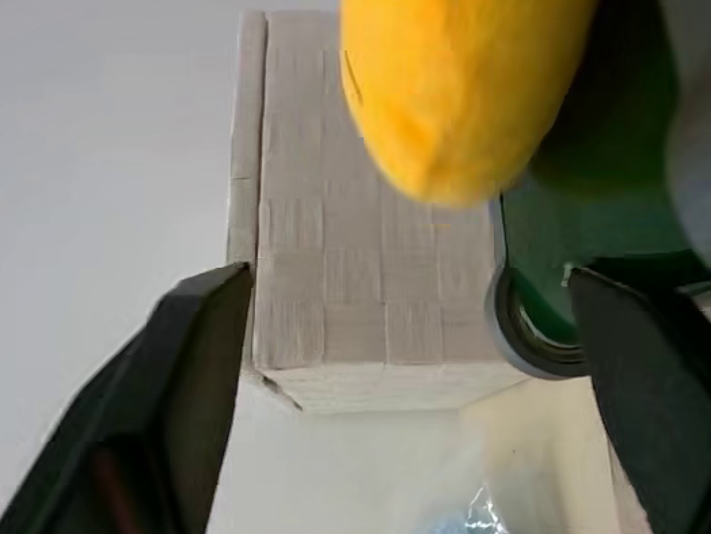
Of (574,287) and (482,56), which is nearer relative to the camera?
(482,56)

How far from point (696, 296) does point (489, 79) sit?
4.6cm

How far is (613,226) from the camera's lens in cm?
9.1

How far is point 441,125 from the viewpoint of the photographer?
0.274 ft

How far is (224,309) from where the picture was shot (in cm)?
8.3

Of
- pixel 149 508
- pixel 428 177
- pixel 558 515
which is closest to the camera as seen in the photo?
pixel 149 508

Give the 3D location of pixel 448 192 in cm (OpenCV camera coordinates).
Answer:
(1.6, -1.3, 9.5)

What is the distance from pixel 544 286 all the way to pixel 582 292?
22 millimetres

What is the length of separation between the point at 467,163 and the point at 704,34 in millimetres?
36

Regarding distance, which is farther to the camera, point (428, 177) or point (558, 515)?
point (558, 515)

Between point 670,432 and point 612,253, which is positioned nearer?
point 670,432

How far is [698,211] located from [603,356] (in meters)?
0.030

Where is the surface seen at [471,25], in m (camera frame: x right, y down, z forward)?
(0.016, -0.033, 0.072)

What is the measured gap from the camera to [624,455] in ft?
0.270

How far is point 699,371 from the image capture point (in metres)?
0.065

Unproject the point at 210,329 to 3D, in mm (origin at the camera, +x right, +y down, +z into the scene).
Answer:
(-20, 9, 76)

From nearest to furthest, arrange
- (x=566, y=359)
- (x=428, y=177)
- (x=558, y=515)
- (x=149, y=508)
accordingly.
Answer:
(x=149, y=508) → (x=428, y=177) → (x=566, y=359) → (x=558, y=515)

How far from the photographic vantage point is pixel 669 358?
0.226ft

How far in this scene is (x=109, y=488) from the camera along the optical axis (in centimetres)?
6.2

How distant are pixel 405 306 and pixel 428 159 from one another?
15.6cm

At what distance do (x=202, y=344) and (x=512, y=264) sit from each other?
81mm

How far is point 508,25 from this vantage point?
0.234ft

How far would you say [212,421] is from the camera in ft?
0.253
